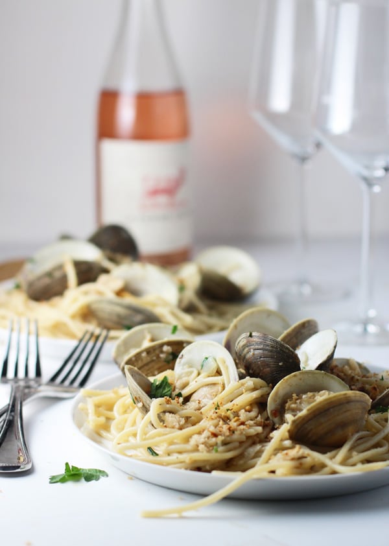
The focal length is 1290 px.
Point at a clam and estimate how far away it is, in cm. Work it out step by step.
Position in the image: (318, 408)
Edge pixels: (269, 395), (365, 420)
Span in the image = sqrt((365 - 269)**2 + (420 - 395)**2) = 99 px
True span ~ 6.0 cm
Distance from the camera = focal length * true span / span in the image = 1290 * 6.0 / 99 = 78.2 cm
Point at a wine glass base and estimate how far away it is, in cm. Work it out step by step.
Position in the image: (308, 293)
Edge pixels: (274, 293), (349, 293)
Span in the image = 349 - 274 = 75 px
True span ~ 7.6 cm
Distance from the camera = focal length * true span / span in the image = 1290 * 7.6 / 75 = 130.7 cm
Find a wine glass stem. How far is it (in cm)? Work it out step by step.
Position in the image: (365, 253)
Edge pixels: (365, 323), (367, 183)
Span in the image = sqrt((367 - 365)**2 + (323 - 183)**2) = 140 px
True span ~ 12.2 cm
Distance from the camera = focal length * true span / span in the image = 1290 * 12.2 / 140 = 112.4 cm
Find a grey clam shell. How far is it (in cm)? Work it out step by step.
Position in the image: (266, 356)
Edge pixels: (235, 344), (297, 370)
Span in the image = sqrt((297 - 235)**2 + (370 - 344)**2) = 67 px
True span ~ 4.3 cm
Distance from the camera = focal length * true span / span in the image = 1290 * 4.3 / 67 = 82.8 cm
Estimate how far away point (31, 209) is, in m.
1.559
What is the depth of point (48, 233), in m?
1.572
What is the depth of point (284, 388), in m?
0.786
